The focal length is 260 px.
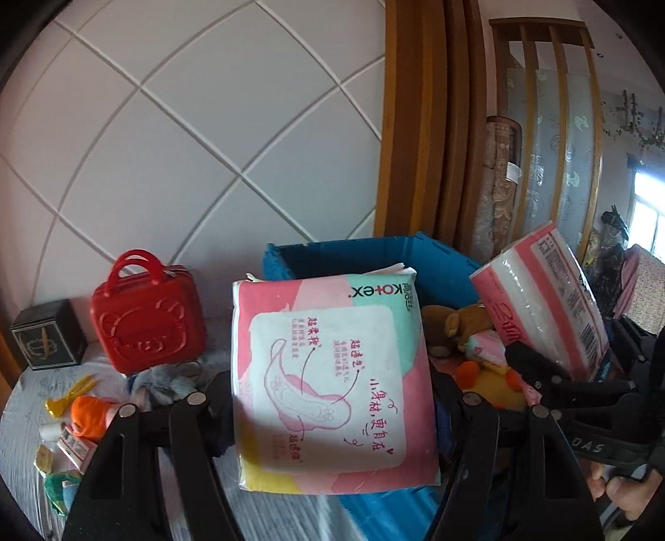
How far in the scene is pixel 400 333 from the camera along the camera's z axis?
0.086 m

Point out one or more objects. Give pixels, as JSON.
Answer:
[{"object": "orange toy", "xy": [87, 416]}, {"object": "brown plush toy", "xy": [453, 329]}, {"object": "yellow clip", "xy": [71, 391]}, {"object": "dark box", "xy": [48, 333]}, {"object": "blue crate", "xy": [353, 258]}, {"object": "red mini suitcase", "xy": [146, 321]}]

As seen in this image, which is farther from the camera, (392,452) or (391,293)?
(391,293)

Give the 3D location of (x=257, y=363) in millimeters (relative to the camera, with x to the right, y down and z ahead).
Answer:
(-26, 28, 83)

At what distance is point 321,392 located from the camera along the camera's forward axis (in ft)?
0.262

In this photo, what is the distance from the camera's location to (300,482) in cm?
6.8

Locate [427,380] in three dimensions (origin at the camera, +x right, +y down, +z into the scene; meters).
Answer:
(0.034, 0.035, 0.082)

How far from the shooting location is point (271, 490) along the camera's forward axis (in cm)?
6.7

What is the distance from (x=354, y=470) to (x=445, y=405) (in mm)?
38

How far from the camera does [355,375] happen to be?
8.1cm

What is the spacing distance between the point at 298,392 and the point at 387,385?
0.030 meters

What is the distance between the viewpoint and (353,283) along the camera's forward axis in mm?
94

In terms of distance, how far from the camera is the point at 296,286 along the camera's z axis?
95 mm

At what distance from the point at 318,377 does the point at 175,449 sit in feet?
0.172

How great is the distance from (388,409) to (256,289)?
0.213ft

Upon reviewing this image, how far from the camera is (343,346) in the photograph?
8.5 centimetres
